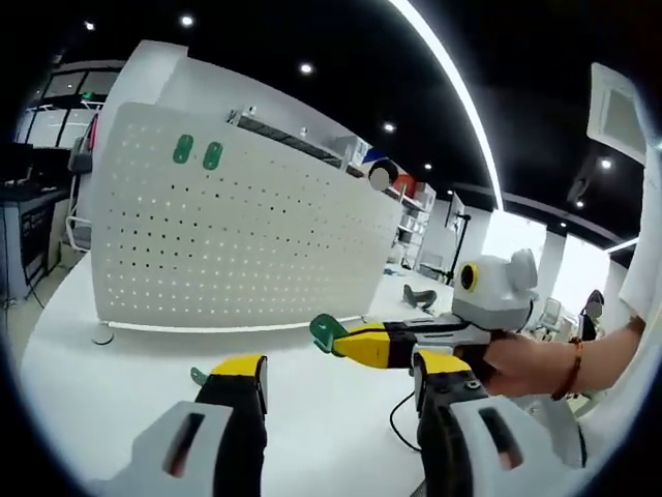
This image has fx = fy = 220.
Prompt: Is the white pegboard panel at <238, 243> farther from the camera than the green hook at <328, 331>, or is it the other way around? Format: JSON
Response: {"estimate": "white pegboard panel"}

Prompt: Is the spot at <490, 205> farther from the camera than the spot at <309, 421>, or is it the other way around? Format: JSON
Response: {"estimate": "spot at <490, 205>"}

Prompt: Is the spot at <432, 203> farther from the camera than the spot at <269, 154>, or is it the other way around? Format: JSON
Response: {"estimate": "spot at <432, 203>"}

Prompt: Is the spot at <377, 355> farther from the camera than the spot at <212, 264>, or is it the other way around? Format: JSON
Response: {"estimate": "spot at <212, 264>"}

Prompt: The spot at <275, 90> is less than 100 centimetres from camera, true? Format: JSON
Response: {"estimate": false}

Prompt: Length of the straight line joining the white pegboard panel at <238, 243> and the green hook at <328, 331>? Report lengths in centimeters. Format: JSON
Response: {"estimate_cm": 25.2}

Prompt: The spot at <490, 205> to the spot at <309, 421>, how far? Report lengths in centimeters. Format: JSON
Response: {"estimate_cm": 636.5}

